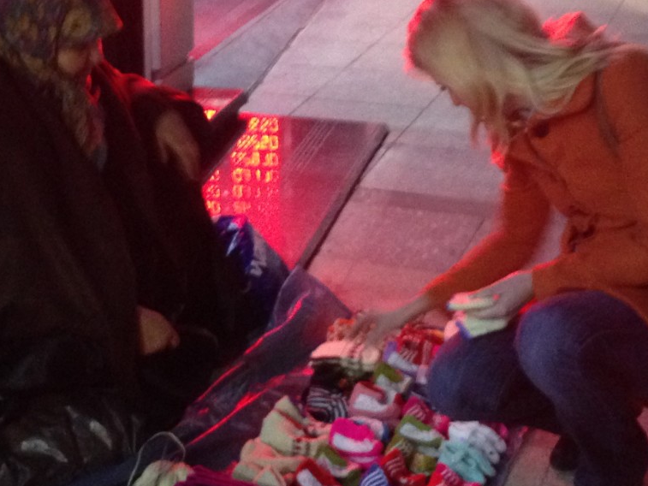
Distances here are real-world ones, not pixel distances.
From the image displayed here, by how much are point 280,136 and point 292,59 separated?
4.80 ft

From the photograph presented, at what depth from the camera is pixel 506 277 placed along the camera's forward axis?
9.46 ft

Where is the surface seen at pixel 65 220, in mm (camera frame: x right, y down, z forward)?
(-656, -58, 3021)

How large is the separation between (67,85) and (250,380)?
103 centimetres

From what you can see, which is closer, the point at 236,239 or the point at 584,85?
the point at 584,85

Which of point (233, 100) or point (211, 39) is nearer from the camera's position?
point (233, 100)

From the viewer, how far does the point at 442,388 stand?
294cm

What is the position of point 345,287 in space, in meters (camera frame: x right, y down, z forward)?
(0.08, 0.16, 4.24)

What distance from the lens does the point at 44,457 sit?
3001 mm

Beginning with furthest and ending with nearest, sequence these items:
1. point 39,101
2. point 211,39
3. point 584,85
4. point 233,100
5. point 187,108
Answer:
point 211,39
point 233,100
point 187,108
point 39,101
point 584,85

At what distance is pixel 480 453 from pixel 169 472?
81 cm

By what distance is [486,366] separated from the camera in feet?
9.48

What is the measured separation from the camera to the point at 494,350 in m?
2.89

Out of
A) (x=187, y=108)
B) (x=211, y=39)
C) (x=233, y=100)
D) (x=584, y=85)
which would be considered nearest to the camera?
(x=584, y=85)

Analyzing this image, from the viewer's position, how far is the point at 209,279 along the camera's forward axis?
370 cm

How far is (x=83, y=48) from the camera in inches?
119

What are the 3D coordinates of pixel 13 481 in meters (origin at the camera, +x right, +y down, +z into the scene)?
(-0.78, 0.60, 2.97)

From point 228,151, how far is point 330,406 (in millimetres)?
2319

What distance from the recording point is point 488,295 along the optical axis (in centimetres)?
279

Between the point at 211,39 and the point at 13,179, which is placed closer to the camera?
the point at 13,179

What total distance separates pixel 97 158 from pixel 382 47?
4453mm

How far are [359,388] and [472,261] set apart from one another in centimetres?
59

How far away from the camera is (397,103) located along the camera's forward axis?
6.40m
